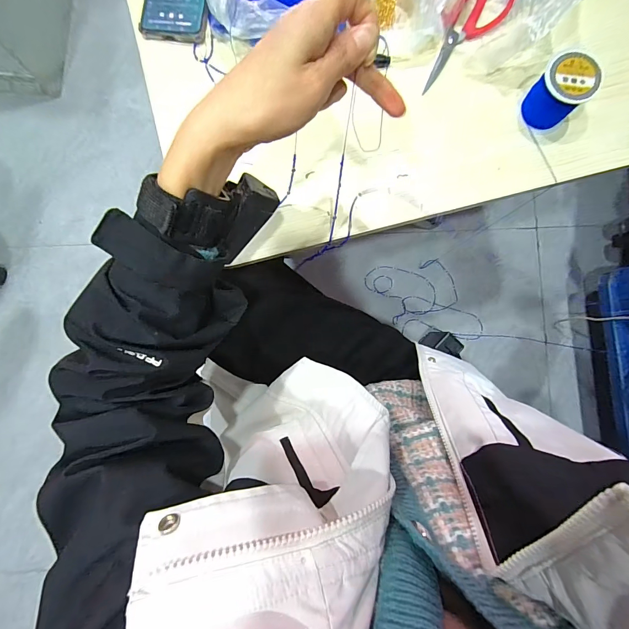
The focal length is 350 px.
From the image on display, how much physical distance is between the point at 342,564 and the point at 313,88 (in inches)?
10.07

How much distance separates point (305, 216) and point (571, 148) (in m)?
0.310

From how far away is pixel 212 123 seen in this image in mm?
197

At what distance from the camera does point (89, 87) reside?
2.941ft

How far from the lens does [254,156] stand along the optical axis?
1.293 feet

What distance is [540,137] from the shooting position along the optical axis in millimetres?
399

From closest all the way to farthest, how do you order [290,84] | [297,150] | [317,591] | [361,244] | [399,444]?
1. [317,591]
2. [290,84]
3. [399,444]
4. [297,150]
5. [361,244]

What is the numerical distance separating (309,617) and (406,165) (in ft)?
1.318

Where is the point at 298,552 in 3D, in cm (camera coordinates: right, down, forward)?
(-0.8, 12.3, 18.0)

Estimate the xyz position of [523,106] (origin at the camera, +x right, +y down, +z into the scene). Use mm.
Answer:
(232, -231, 386)

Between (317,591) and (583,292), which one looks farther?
(583,292)

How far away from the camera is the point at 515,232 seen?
0.884m

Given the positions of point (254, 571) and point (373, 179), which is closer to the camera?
point (254, 571)

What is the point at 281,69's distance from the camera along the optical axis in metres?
0.187

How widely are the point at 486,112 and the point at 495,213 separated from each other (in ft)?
1.782

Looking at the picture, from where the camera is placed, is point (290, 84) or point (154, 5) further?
point (154, 5)

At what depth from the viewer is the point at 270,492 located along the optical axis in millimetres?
213

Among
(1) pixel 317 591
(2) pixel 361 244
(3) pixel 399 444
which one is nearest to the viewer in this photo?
(1) pixel 317 591

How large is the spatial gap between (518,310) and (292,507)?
33.63 inches

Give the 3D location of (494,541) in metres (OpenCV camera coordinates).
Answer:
(0.113, 0.142, 0.218)

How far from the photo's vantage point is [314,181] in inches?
15.71

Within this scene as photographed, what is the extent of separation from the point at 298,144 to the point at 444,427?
0.329m

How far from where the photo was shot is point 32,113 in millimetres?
888
